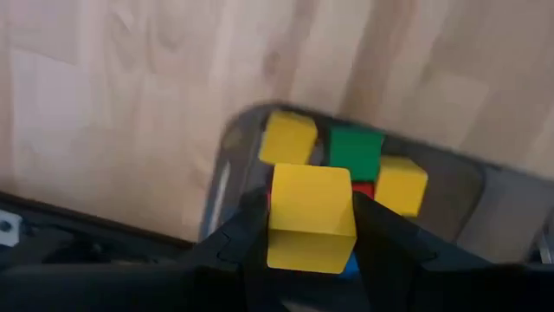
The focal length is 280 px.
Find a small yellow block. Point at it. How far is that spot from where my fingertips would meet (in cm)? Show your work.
Where the fingertips would meet: at (305, 207), depth ≈ 11.0 cm
Small yellow block: at (402, 178), depth ≈ 17.5 cm
Ahead = object depth - fingertip depth = 17.5 - 11.0 = 6.5 cm
Right of the fingertips ≈ 6.7 cm
Down from the fingertips ≈ -0.7 cm
Straight-line distance = √(ahead² + right² + down²) = √(6.5² + 6.7² + (-0.7)²) = 9.4 cm
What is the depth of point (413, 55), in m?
0.187
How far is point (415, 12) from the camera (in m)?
0.179
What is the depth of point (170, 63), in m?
0.196
